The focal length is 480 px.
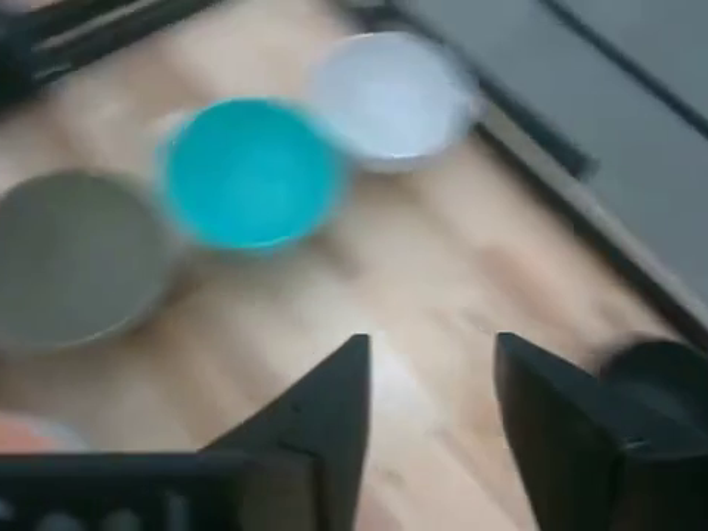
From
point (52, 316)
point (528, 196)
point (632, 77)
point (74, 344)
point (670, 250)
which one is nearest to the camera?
point (74, 344)

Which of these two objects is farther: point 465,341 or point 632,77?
point 632,77

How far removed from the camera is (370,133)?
509 mm

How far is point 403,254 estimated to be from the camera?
1.562 ft

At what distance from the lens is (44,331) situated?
1.252 ft

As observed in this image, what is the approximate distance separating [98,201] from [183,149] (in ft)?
0.28

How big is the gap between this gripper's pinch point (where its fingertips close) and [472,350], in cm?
35.1

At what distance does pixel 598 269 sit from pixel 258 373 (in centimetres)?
35.2

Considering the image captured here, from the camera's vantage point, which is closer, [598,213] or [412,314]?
[412,314]

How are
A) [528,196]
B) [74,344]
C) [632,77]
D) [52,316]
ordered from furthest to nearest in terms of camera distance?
[632,77]
[528,196]
[52,316]
[74,344]

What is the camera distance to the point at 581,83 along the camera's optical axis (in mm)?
1771

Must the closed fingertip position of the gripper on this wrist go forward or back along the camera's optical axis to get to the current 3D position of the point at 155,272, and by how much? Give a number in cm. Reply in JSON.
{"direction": "forward", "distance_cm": 28.1}

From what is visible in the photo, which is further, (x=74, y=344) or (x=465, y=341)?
(x=465, y=341)

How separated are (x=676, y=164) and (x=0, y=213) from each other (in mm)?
1930

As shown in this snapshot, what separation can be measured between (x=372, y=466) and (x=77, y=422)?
0.798 feet

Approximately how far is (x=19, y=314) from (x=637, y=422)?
44.6 cm

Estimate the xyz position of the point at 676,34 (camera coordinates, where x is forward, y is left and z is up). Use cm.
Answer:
(191.6, -135.8, 97.4)

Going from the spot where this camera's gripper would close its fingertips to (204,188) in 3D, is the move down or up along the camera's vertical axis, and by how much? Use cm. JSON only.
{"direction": "up", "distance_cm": 9.3}

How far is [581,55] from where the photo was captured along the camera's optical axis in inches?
72.17

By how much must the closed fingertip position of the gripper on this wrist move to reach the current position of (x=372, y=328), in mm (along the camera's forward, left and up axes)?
(337, 0, -39)

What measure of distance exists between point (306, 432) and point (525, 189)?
501 mm

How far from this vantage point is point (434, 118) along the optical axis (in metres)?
0.47

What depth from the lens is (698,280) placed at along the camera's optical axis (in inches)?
57.36

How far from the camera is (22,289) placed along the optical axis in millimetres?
408

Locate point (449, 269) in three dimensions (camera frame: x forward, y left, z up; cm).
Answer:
(47.3, -9.5, -0.4)

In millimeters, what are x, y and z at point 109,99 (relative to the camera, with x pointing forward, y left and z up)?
(534, 262, 179)

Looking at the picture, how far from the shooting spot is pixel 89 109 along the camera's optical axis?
1.731 feet
